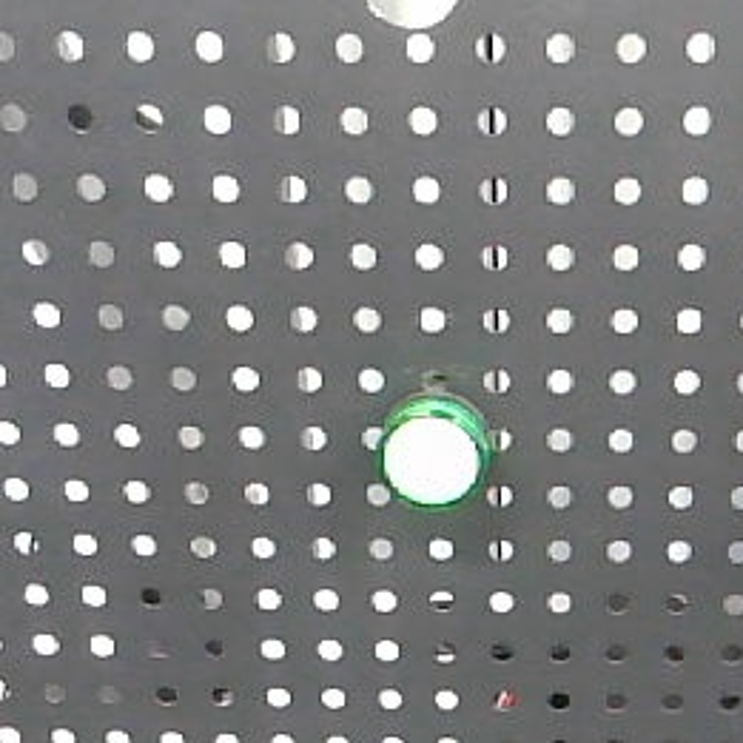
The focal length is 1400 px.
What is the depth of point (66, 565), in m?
0.378
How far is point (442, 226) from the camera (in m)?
0.334
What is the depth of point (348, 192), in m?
0.331
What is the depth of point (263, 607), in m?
0.381
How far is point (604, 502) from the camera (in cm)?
36.5
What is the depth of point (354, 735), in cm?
39.8
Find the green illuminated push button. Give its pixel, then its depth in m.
(434, 451), 0.346 m
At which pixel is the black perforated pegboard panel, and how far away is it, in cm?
(368, 567), 37.4 cm
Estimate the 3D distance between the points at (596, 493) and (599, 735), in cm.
7.4
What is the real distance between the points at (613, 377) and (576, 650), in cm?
7.9
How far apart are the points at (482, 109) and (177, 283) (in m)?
0.086
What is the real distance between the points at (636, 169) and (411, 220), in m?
0.055
